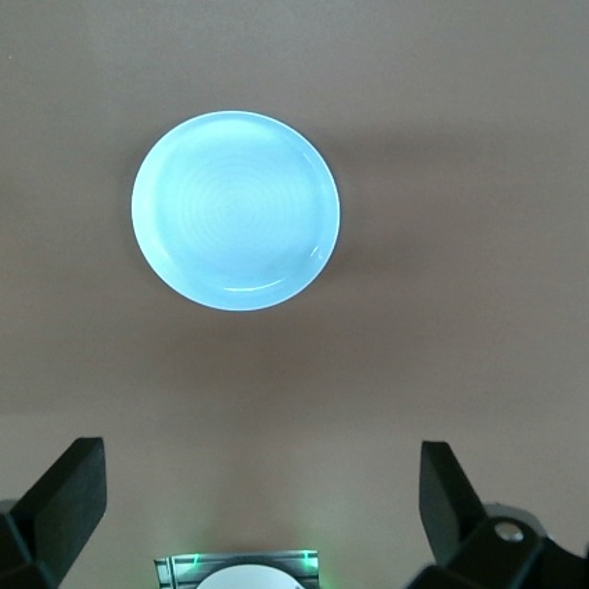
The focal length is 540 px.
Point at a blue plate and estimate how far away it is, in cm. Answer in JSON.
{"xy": [234, 197], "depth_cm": 48.4}
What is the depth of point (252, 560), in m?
0.647
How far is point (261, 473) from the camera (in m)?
0.601
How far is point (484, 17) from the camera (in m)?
0.441
